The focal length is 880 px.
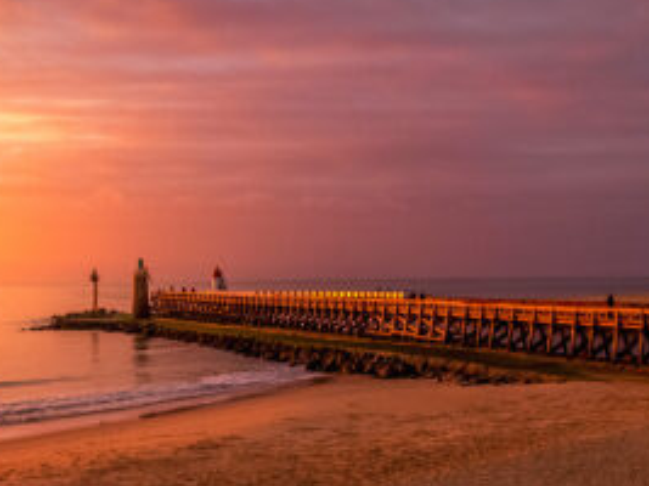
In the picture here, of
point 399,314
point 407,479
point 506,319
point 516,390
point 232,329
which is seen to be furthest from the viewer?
point 232,329

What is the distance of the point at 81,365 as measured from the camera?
46.4m

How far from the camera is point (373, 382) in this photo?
108ft

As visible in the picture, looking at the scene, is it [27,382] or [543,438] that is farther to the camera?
[27,382]

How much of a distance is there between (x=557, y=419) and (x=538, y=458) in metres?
5.03

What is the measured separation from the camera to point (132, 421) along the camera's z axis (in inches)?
991

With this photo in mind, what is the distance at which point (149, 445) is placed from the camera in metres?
20.0

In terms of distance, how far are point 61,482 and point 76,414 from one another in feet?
40.4

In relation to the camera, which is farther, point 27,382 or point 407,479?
point 27,382

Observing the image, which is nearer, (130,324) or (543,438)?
(543,438)

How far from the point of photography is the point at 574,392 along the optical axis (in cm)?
2577

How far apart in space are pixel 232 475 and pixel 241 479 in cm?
51

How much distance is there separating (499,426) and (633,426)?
3.08 m

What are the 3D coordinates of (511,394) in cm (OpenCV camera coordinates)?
(567, 461, 2617)

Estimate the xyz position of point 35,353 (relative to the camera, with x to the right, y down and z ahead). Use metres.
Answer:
(-17.50, 6.82, 54.74)

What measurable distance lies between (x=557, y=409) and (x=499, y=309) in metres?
18.4

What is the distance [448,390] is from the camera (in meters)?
28.9

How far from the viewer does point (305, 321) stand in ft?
202

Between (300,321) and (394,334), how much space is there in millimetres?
13703

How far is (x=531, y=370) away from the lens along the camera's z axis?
31.1 m

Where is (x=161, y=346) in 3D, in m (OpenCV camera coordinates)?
(-10.60, 6.87, 58.52)

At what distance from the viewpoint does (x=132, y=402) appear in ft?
100

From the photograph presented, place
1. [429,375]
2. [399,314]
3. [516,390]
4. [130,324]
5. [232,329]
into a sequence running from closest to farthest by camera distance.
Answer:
[516,390]
[429,375]
[399,314]
[232,329]
[130,324]
